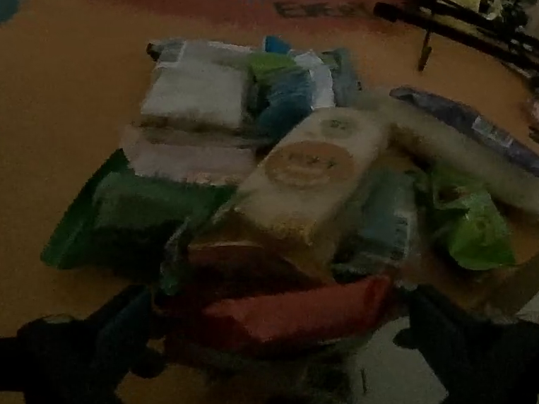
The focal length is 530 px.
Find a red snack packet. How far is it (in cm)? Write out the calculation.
Location: (328, 313)
Edges: (284, 293), (292, 347)
Size in pixels = sqrt((292 - 284)^2 + (347 - 293)^2) = 55 px
Real size ≈ 1.5 cm
Depth = focal length * real size / size in pixels = 530 * 1.5 / 55 = 14.5 cm
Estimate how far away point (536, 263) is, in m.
0.239
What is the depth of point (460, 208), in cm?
21.6
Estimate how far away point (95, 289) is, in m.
0.180
